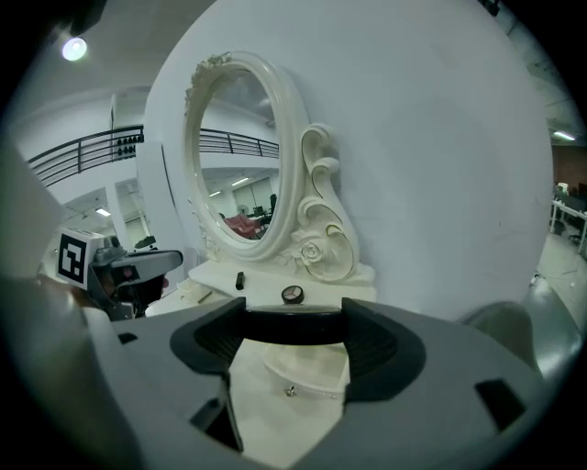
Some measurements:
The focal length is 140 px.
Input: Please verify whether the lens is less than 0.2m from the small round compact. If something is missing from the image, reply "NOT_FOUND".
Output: nope
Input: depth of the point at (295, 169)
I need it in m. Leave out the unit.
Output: 0.239
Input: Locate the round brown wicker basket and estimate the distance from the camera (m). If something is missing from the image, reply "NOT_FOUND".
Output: NOT_FOUND
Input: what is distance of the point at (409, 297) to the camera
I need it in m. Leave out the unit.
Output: 0.245
